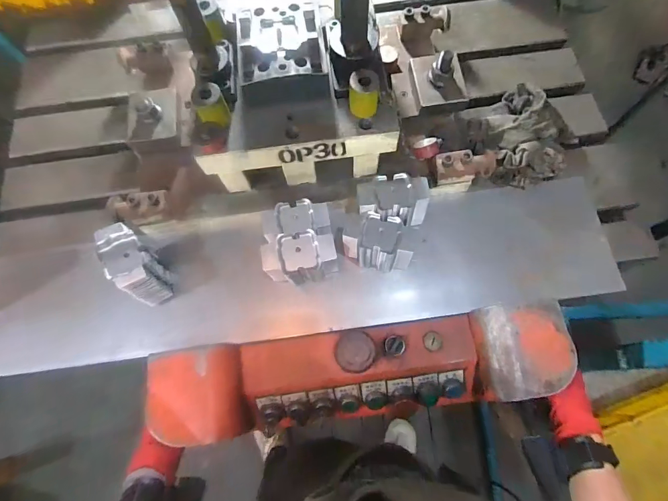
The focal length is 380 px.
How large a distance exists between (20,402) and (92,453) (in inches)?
14.07

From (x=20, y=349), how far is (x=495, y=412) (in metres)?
1.19

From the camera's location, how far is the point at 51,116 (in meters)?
0.67

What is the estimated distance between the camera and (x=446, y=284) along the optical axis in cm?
62.0

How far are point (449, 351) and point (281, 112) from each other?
1.426 feet

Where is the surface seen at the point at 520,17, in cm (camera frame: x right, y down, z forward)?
(37.0, -46.0, 74.5)

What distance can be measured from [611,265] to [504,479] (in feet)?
2.77

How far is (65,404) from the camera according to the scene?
164.5 centimetres

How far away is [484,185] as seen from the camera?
2.138 feet

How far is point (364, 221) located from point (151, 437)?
406mm

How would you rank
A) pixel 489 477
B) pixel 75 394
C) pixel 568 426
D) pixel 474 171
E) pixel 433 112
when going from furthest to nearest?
pixel 75 394, pixel 489 477, pixel 433 112, pixel 474 171, pixel 568 426

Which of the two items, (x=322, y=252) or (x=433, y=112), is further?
(x=433, y=112)

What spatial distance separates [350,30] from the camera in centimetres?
50.8

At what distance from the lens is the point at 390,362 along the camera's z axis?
563 millimetres

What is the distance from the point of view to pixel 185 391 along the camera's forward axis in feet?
1.72

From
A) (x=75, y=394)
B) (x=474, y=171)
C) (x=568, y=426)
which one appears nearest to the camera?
(x=568, y=426)

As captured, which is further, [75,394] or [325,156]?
[75,394]

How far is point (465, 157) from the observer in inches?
23.10

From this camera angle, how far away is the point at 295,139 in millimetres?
528

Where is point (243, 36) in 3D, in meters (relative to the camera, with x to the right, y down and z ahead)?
(-0.123, -0.290, 0.511)

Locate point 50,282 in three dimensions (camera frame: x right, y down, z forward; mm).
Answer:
(-443, 50, 590)

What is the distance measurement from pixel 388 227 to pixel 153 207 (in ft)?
1.20

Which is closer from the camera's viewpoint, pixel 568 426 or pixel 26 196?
pixel 568 426
